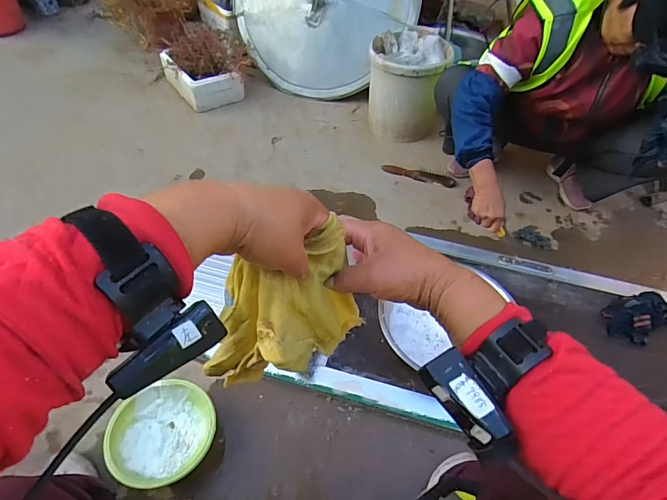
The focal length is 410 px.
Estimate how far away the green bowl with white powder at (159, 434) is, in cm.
81.2
